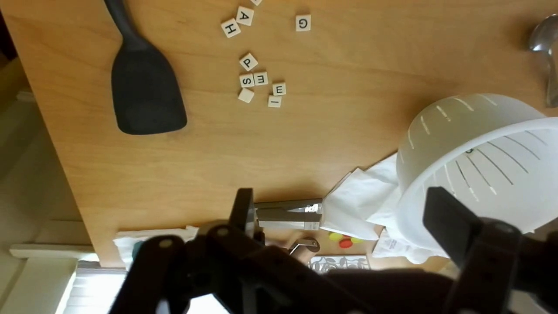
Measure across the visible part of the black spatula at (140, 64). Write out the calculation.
True size ≈ 7.2 cm
Edge pixels: (111, 70), (167, 60)
Apparent size = √((167 − 111)² + (70 − 60)²) = 57 px
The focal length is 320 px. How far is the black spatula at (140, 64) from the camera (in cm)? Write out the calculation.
Distance from the camera = focal length × true size ÷ apparent size = 320 × 7.2 ÷ 57 = 40.4 cm
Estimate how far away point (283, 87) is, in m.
0.462
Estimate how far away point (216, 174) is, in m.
0.581
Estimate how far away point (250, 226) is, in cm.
13.4
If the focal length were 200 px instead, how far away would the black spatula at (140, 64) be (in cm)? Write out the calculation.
Distance from the camera = focal length × true size ÷ apparent size = 200 × 7.2 ÷ 57 = 25.3 cm
